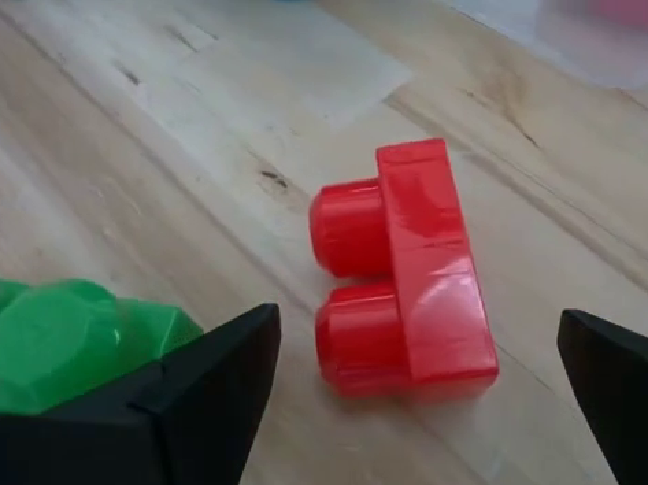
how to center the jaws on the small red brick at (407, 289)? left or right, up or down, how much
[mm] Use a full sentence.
For the TCP to aim directly at the small red brick at (407, 289), the required in-plane correction is 4 mm to the left and 12 mm up.
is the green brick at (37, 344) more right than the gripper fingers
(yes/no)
no
